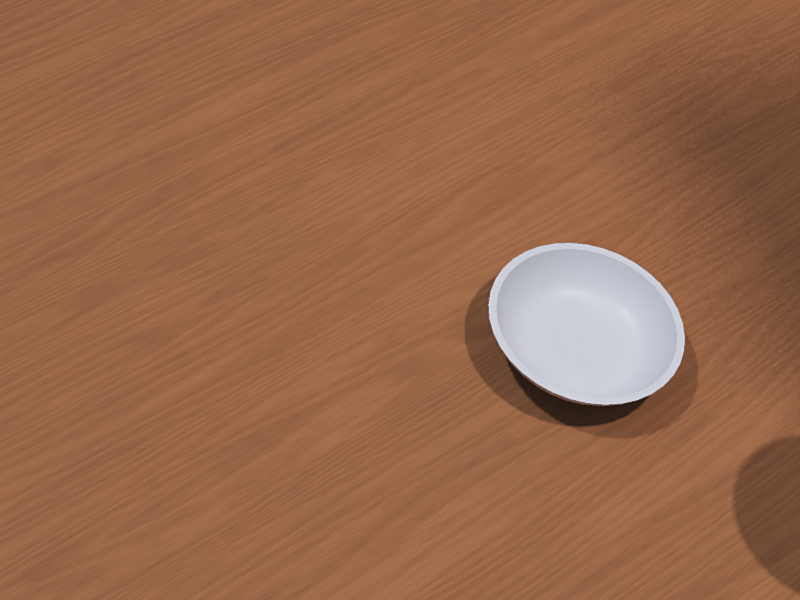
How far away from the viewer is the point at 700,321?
0.765 metres

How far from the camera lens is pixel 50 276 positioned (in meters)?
0.719

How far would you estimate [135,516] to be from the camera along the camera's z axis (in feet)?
2.171

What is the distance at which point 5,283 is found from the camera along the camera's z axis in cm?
71.3

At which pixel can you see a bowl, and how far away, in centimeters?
(586, 324), 74.8 centimeters

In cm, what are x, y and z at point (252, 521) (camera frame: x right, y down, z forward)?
(-5.2, 7.8, 66.9)

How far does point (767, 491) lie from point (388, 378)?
0.492ft

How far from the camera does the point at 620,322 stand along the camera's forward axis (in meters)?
0.751

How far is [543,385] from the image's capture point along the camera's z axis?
0.707 m

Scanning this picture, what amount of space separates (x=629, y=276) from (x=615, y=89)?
12.1 centimetres

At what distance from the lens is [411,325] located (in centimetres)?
73.7

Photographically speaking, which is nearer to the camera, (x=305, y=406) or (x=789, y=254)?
(x=305, y=406)

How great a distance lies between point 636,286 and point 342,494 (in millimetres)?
153

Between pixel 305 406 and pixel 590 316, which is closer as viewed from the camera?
pixel 305 406

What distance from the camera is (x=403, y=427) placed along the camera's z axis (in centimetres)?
70.6

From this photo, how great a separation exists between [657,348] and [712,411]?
0.032 metres

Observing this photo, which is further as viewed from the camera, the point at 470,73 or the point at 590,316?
the point at 470,73

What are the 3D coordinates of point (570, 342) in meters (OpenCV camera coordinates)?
(0.067, 0.017, 0.741)
